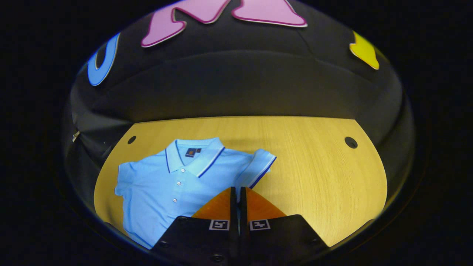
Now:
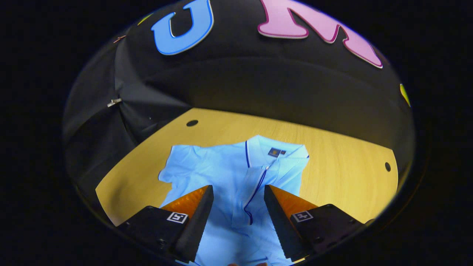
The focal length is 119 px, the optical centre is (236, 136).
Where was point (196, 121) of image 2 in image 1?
[135, 137]
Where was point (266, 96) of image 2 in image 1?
[177, 99]
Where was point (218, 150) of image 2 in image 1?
[147, 161]
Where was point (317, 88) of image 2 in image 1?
[219, 75]
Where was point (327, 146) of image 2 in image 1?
[252, 133]
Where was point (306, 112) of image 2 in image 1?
[221, 102]
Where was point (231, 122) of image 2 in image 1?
[159, 130]
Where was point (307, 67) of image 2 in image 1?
[200, 57]
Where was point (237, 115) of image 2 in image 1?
[165, 121]
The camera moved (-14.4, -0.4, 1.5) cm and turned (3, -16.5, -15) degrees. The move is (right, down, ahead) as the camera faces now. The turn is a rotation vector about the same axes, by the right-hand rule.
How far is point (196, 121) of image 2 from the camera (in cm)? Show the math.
Match in image 1: (135, 137)
Lens distortion: too large to triangulate
Depth ~ 47.9 cm
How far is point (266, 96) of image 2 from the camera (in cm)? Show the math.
Match in image 1: (177, 99)
Lens distortion: too large to triangulate
Depth ~ 35.5 cm
